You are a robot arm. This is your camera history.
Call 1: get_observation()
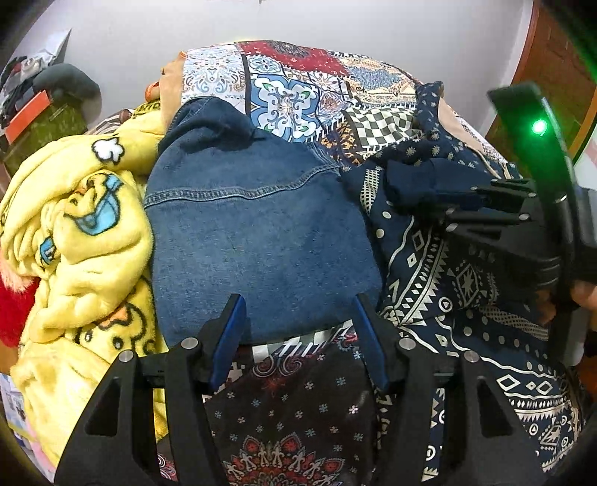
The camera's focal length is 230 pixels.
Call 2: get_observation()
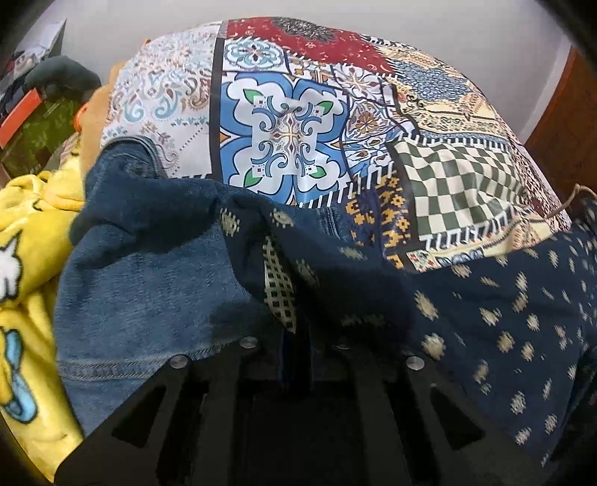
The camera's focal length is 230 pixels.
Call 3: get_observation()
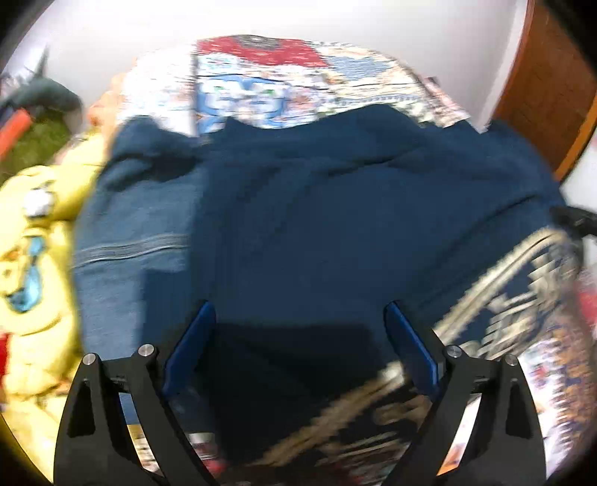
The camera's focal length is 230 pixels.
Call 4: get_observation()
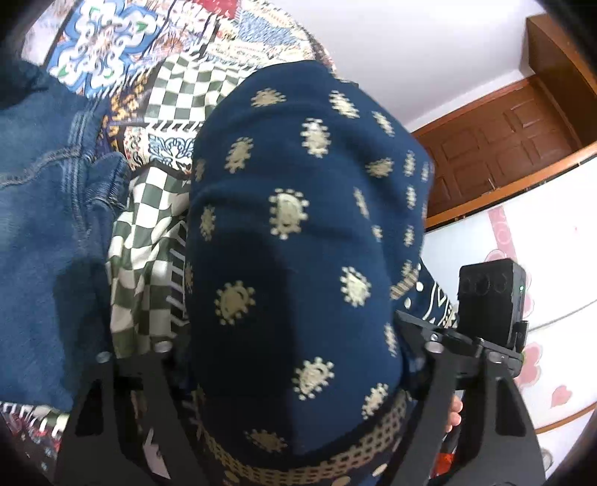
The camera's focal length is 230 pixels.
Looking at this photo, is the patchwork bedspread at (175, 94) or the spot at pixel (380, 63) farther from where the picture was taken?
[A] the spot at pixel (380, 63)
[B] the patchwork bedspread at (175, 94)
[A] the spot at pixel (380, 63)
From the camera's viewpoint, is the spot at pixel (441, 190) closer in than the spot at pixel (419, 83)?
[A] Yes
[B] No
[B] No
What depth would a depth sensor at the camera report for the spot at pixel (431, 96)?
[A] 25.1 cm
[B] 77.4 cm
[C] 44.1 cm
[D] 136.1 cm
[D] 136.1 cm
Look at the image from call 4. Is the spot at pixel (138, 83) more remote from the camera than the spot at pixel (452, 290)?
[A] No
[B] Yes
[A] No
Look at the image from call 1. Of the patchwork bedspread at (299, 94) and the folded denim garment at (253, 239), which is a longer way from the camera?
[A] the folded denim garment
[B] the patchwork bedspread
[B] the patchwork bedspread
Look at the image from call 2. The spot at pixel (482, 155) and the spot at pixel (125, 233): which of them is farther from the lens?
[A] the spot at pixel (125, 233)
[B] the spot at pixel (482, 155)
[B] the spot at pixel (482, 155)
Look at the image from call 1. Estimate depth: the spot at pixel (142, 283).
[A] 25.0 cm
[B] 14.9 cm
[B] 14.9 cm
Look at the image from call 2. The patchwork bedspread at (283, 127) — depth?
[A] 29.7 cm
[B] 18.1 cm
[B] 18.1 cm
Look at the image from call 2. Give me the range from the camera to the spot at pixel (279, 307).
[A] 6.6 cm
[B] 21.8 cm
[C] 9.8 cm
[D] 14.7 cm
[C] 9.8 cm
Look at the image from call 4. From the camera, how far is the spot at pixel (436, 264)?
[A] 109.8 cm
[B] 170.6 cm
[A] 109.8 cm
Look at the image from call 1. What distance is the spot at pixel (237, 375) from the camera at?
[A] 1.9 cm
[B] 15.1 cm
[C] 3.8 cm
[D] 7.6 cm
[B] 15.1 cm
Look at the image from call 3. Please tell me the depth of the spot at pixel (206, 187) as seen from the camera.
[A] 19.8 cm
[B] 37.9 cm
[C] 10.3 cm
[A] 19.8 cm
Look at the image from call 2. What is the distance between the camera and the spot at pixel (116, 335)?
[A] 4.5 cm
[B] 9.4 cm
[B] 9.4 cm
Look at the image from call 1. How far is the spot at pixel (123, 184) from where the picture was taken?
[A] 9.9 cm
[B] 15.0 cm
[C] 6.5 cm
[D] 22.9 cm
[B] 15.0 cm
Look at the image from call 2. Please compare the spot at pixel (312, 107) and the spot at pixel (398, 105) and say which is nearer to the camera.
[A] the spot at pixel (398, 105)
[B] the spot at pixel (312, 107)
[B] the spot at pixel (312, 107)
